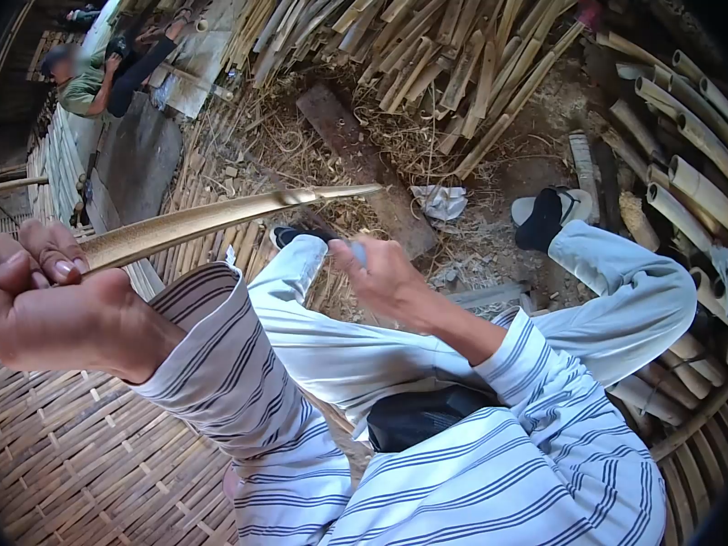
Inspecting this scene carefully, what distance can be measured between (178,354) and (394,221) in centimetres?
72.8

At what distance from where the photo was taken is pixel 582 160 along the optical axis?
22.09 inches

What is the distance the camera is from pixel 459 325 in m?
0.30

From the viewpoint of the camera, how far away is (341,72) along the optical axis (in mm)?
776

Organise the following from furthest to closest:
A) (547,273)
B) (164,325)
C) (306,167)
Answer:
1. (306,167)
2. (547,273)
3. (164,325)

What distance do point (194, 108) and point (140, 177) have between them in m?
0.59

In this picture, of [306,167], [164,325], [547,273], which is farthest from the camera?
[306,167]

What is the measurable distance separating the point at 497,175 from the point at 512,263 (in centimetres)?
25.5

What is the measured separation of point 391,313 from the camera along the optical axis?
301mm

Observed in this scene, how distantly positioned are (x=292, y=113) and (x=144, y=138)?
3.475 feet

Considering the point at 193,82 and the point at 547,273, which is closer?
the point at 547,273

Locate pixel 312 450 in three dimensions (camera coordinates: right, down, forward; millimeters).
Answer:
(-56, 201, 269)

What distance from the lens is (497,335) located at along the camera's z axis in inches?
11.82

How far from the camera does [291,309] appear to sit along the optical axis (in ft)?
1.74

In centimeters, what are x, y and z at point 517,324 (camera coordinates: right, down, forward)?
(18.3, 6.1, 29.4)

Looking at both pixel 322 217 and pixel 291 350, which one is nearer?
pixel 291 350

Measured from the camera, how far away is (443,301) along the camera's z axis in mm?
304

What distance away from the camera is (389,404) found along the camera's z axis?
398 mm

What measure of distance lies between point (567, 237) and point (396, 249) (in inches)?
15.83

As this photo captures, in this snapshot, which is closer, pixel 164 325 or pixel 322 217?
pixel 164 325

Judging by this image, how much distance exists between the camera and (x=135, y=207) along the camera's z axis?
1208 mm

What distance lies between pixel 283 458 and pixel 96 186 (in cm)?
246.6

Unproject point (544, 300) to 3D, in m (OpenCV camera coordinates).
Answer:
(0.538, 0.082, 0.711)
